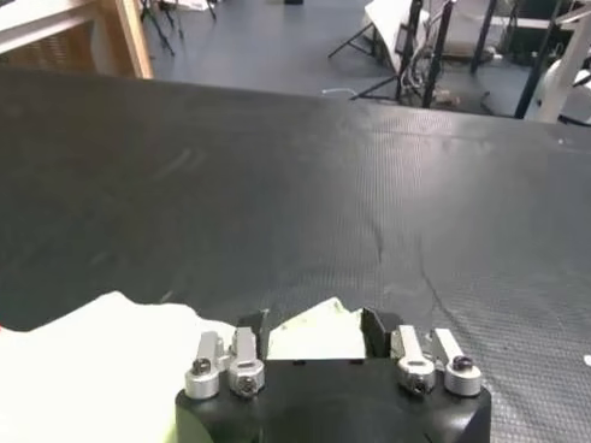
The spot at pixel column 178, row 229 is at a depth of 29 centimeters.
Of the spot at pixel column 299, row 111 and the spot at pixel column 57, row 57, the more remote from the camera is the spot at pixel column 57, row 57.
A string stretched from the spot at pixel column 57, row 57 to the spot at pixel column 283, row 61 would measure 227 centimeters.
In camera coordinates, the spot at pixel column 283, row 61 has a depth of 308 centimeters.
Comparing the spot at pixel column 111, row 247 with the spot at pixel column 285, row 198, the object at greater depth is the spot at pixel column 285, row 198.
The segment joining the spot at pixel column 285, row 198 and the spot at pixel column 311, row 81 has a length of 262 centimeters.
